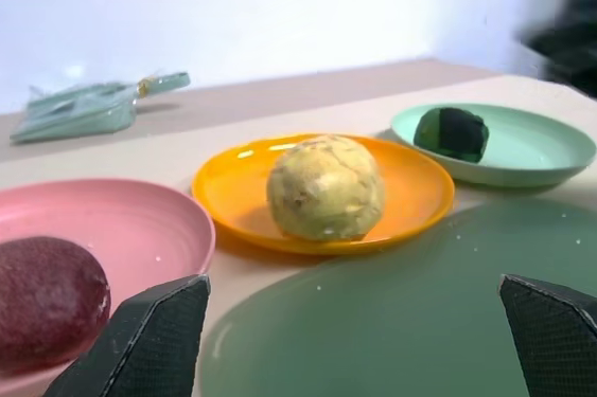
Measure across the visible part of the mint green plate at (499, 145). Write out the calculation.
True span ≈ 18.5 cm
Edge pixels: (393, 131), (592, 159)
Span in the image = √((592 − 393)² + (159 − 131)²) = 201 px
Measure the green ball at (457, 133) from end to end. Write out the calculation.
True span ≈ 6.2 cm
Edge pixels: (419, 122), (487, 142)
Span in the image = √((487 − 419)² + (142 − 122)²) = 71 px
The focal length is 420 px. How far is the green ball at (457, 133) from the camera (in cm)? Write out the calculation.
Distance from the camera = focal length × true span / span in the image = 420 × 6.2 / 71 = 36.7 cm
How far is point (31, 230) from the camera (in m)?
0.28
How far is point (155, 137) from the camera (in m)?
0.47
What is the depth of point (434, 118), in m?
0.36
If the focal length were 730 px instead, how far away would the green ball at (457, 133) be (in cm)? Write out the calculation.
Distance from the camera = focal length × true span / span in the image = 730 × 6.2 / 71 = 63.7 cm
